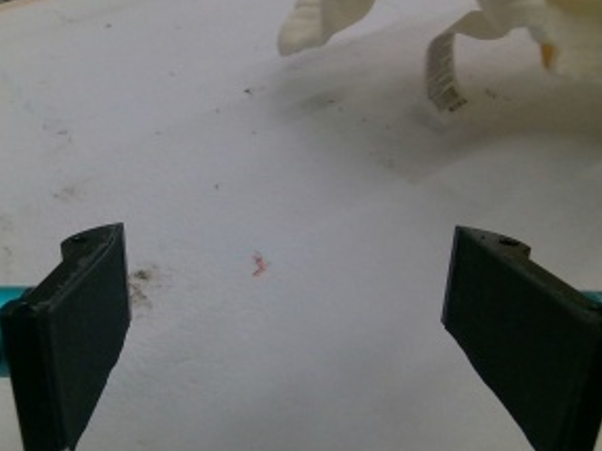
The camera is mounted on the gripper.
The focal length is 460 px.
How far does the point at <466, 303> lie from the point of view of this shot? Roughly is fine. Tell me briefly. The point at <466, 303> is at a depth of 10cm.
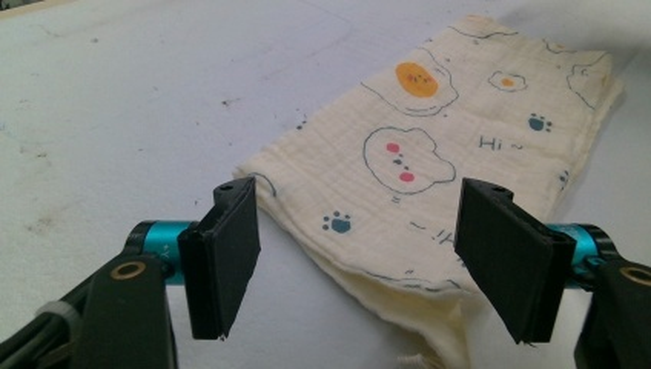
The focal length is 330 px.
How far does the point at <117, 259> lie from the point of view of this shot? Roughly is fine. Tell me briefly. The point at <117, 259> is at a depth of 7cm.
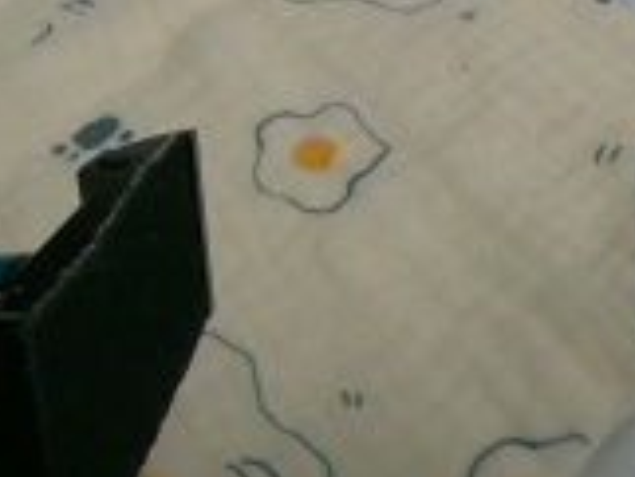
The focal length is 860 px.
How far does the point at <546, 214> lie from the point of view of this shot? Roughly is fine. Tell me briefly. The point at <546, 214> is at a depth of 16cm.
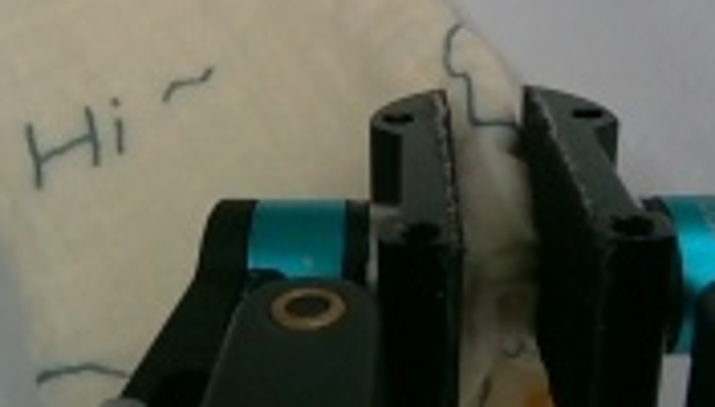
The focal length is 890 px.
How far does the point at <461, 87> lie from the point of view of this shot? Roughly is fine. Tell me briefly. The point at <461, 87> is at a depth of 11cm.
